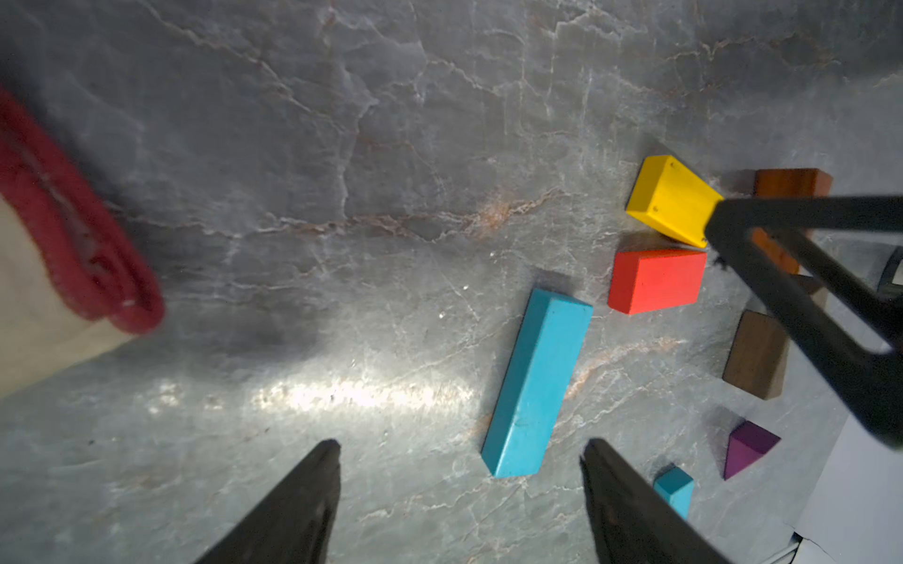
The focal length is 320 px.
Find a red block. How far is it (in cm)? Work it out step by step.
Position in the image: (656, 278)
Opposite edges: (656, 250), (658, 309)
Apparent size = sqrt((658 - 656)**2 + (309 - 250)**2) = 59 px
Actual size ~ 3.2 cm
Distance from the camera = focal length * actual size / apparent size = 320 * 3.2 / 59 = 17.4 cm
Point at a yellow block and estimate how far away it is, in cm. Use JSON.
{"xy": [672, 200], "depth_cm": 16.3}
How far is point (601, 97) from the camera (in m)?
0.146
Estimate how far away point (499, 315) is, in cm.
15.2
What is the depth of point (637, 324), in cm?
19.9
